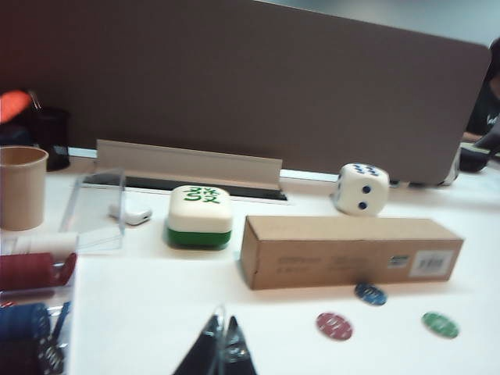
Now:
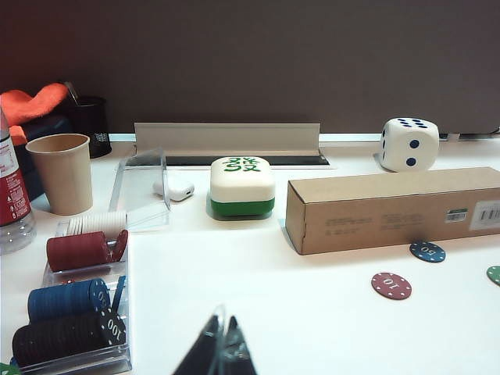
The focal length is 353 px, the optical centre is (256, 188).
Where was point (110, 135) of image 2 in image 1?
[70, 149]
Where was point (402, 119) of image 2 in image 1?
[357, 166]
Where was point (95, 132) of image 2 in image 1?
[55, 144]
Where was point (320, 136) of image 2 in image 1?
[282, 171]
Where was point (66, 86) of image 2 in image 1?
[29, 95]
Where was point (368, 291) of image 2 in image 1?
[312, 330]
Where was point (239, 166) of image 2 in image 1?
[199, 196]
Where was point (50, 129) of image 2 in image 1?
[7, 138]
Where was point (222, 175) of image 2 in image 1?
[181, 204]
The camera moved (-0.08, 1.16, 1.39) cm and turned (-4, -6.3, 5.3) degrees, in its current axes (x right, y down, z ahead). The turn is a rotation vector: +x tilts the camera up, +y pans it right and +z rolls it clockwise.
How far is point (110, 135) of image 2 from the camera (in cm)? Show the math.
Match in image 1: (70, 149)
Lens distortion: small
Without the rotation = (70, 149) rotated by (4, 6.3, -5.3) degrees = (112, 141)
Shift in y = 141 - 135 = 6 px, too small to triangulate
Depth by eye ≈ 73.7 cm
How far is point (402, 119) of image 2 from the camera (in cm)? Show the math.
Match in image 1: (357, 166)
Lens distortion: small
Without the rotation = (357, 166) rotated by (4, 6.3, -5.3) degrees = (398, 128)
Shift in y = 128 - 119 = 9 px, too small to triangulate
Depth by eye ≈ 64.5 cm
